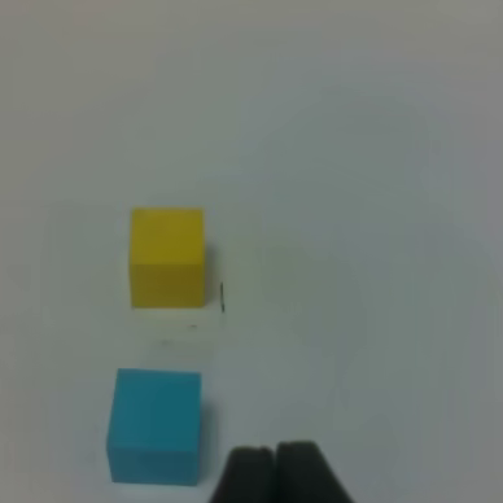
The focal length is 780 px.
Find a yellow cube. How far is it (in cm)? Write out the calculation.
Position in the image: (167, 233)
Edge pixels: (167, 209), (167, 306)
Size in the image = 306 - 209 = 97 px
True size: about 5.4 cm
Depth = focal length * true size / size in the image = 780 * 5.4 / 97 = 43.4 cm
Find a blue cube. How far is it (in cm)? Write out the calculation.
Position in the image: (153, 440)
Edge pixels: (151, 482), (156, 371)
Size in the image = sqrt((156 - 151)^2 + (482 - 371)^2) = 111 px
True size: about 5.2 cm
Depth = focal length * true size / size in the image = 780 * 5.2 / 111 = 36.5 cm
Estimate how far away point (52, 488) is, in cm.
36.9
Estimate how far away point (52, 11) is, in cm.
61.0
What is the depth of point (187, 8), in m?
0.623
